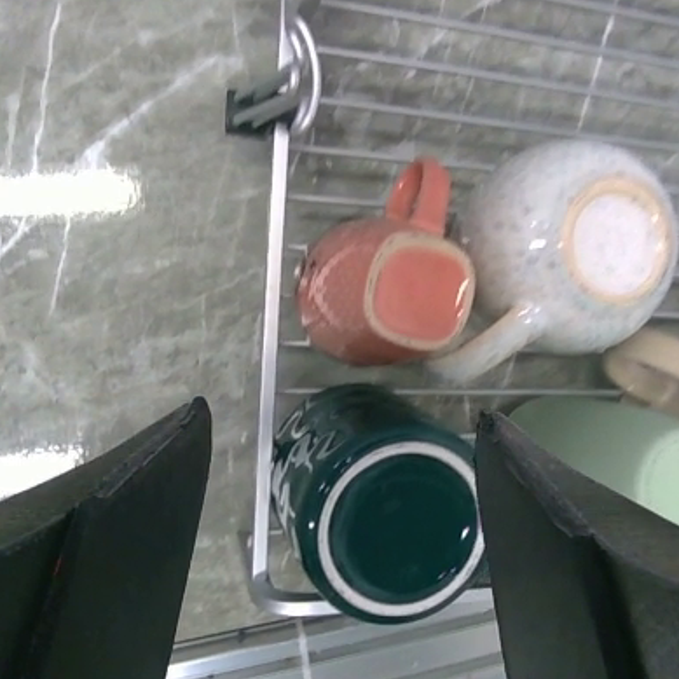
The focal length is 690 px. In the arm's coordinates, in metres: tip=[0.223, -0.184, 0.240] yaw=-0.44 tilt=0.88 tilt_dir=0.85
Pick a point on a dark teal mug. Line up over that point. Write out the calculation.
Dark teal mug: pixel (374, 484)
Spot straight below the gripper: (229, 352)
Gap right in the picture: about 0.041 m
Gap up in the picture: about -0.042 m
Picture right, in the arm's axes = (cos(yaw), sin(yaw)) = (cos(-0.44), sin(-0.44)) = (0.905, -0.426)
Picture up, in the arm's axes = (-sin(yaw), cos(yaw)) = (0.426, 0.905)
Move = gap right * picture right + gap up * picture up = 0.041 * (0.905, -0.426) + (-0.042) * (0.426, 0.905) = (0.019, -0.055) m
Goal = tip + move = (0.223, -0.184) + (0.019, -0.055) = (0.242, -0.239) m
Length of the move = sqrt(0.019^2 + (-0.055)^2) = 0.058 m
Lined up before the move (within 0.02 m)? 0.058 >= 0.02, so no
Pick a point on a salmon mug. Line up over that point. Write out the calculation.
Salmon mug: pixel (384, 288)
Spot straight below the gripper: (229, 352)
Gap right in the picture: about 0.043 m
Gap up in the picture: about 0.031 m
Picture right, in the arm's axes = (cos(yaw), sin(yaw)) = (cos(-0.44), sin(-0.44)) = (0.905, -0.426)
Picture up, in the arm's axes = (-sin(yaw), cos(yaw)) = (0.426, 0.905)
Move = gap right * picture right + gap up * picture up = 0.043 * (0.905, -0.426) + 0.031 * (0.426, 0.905) = (0.052, 0.010) m
Goal = tip + move = (0.223, -0.184) + (0.052, 0.010) = (0.275, -0.174) m
Length of the move = sqrt(0.052^2 + 0.010^2) = 0.053 m
Lined up before the move (within 0.02 m)? 0.053 >= 0.02, so no
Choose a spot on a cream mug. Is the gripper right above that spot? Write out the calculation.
Cream mug: pixel (571, 231)
Spot straight below the gripper: (229, 352)
Gap right in the picture: about 0.122 m
Gap up in the picture: about 0.056 m
Picture right, in the arm's axes = (cos(yaw), sin(yaw)) = (cos(-0.44), sin(-0.44)) = (0.905, -0.426)
Picture up, in the arm's axes = (-sin(yaw), cos(yaw)) = (0.426, 0.905)
Move = gap right * picture right + gap up * picture up = 0.122 * (0.905, -0.426) + 0.056 * (0.426, 0.905) = (0.134, -0.001) m
Goal = tip + move = (0.223, -0.184) + (0.134, -0.001) = (0.357, -0.185) m
Length of the move = sqrt(0.134^2 + (-0.001)^2) = 0.134 m
Lined up (within 0.02 m)? 0.134 >= 0.02, so no
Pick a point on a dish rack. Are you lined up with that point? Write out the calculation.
Dish rack: pixel (466, 41)
Spot straight below the gripper: (229, 352)
Gap right in the picture: about 0.135 m
Gap up in the picture: about 0.178 m
Picture right, in the arm's axes = (cos(yaw), sin(yaw)) = (cos(-0.44), sin(-0.44)) = (0.905, -0.426)
Picture up, in the arm's axes = (-sin(yaw), cos(yaw)) = (0.426, 0.905)
Move = gap right * picture right + gap up * picture up = 0.135 * (0.905, -0.426) + 0.178 * (0.426, 0.905) = (0.198, 0.104) m
Goal = tip + move = (0.223, -0.184) + (0.198, 0.104) = (0.421, -0.080) m
Length of the move = sqrt(0.198^2 + 0.104^2) = 0.224 m
Lined up (within 0.02 m)? 0.224 >= 0.02, so no
